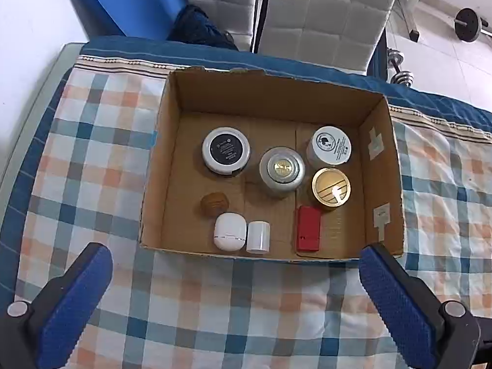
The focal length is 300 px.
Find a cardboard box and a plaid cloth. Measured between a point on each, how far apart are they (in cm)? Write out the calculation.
Cardboard box: pixel (277, 112), depth ≈ 49.6 cm
Plaid cloth: pixel (192, 350), depth ≈ 35.4 cm
Offset in the image plane ≈ 37.6 cm
Depth offset = 49.6 - 35.4 = 14.2 cm
Total distance = √(offset in the image plane² + depth offset²) = √(37.6² + 14.2²) = 40.2 cm
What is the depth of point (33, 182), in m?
0.44
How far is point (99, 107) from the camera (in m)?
0.50
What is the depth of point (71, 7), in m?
0.56
